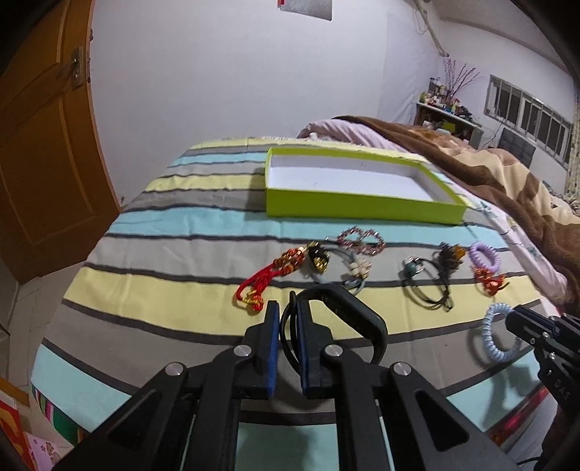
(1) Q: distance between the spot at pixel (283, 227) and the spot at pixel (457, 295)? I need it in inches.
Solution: It comes to 7.5 in.
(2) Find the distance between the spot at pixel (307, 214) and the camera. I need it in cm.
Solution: Close to 23.8 cm.
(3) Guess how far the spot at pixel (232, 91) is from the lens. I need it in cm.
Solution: Depth: 100.1 cm.
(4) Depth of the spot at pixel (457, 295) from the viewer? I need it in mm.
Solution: Maybe 166 mm.
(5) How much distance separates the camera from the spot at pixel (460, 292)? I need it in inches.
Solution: Depth: 6.6 in.
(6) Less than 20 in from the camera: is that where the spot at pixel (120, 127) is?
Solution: No.
